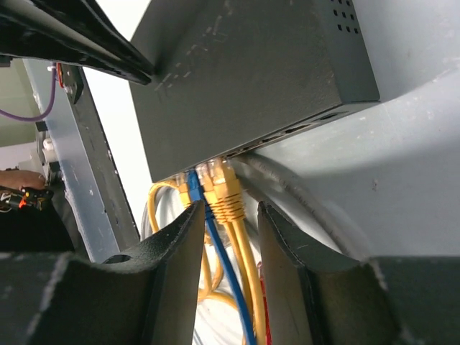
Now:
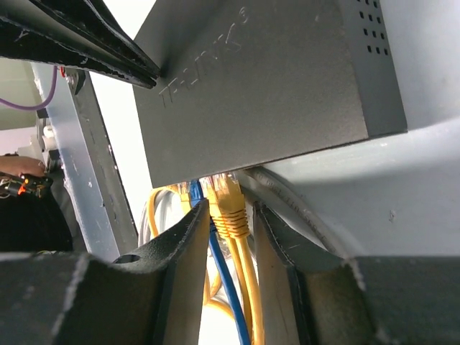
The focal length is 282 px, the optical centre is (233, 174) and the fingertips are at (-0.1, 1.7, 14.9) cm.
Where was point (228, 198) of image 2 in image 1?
[223, 183]
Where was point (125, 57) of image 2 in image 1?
[121, 54]
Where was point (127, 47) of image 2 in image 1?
[123, 45]
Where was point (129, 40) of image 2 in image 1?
[125, 40]
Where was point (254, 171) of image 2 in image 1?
[247, 157]
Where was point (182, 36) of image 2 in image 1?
[174, 33]
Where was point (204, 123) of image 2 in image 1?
[199, 112]
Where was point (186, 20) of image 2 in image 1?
[178, 18]
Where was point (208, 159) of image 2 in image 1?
[202, 146]
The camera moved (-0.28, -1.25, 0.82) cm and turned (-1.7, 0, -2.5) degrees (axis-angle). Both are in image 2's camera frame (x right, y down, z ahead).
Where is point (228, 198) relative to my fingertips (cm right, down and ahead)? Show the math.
Same point in image 1: (223, 183)
Lens distortion: small
Without the rotation = (223, 183) rotated by (1.7, 0, 2.5) degrees = (223, 174)
Parallax in y = 174 - 198 = -24 px
Pixels from centre = 174 - 174 = 0 px
Depth = (focal length · move down - pixels from centre · move ahead) / parallax = (282 · (-1.25) - 0 · 0.82) / (-24) = (-352.5 - 0) / (-24) = -352.5 / (-24) = 14.7 cm
Right of the camera = (x - centre x) · depth / focal length = (228 - 233) · 14.7 / 282 = -0.3 cm
Down from the camera = (y - centre y) · depth / focal length = (198 - 174) · 14.7 / 282 = 1.3 cm
From the fingertips = (right, down, depth) - fingertips = (-0.3, 1.3, 14.7) - (-0.1, 1.7, 14.9) = (-0.2, -0.4, -0.2) cm
If I closed now, would that point be between the fingertips? yes
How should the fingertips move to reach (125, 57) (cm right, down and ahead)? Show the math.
Same point in image 1: (121, 54)
Lens distortion: small
Without the rotation = (121, 54) rotated by (1.7, 0, 2.5) degrees = (125, 39)
Parallax in y = 39 - 57 = -18 px
Pixels from centre = 39 - 174 = -135 px
Depth = (focal length · move down - pixels from centre · move ahead) / parallax = (282 · (-1.25) - (-135) · 0.82) / (-18) = (-352.5 - (-110.7)) / (-18) = -241.8 / (-18) = 13.4 cm
Right of the camera = (x - centre x) · depth / focal length = (125 - 233) · 13.4 / 282 = -5.1 cm
Down from the camera = (y - centre y) · depth / focal length = (57 - 174) · 13.4 / 282 = -5.6 cm
From the fingertips = (right, down, depth) - fingertips = (-5.1, -5.6, 13.4) - (-0.1, 1.7, 14.9) = (-5.0, -7.3, -1.5) cm
If I closed now, would that point be between the fingertips? no
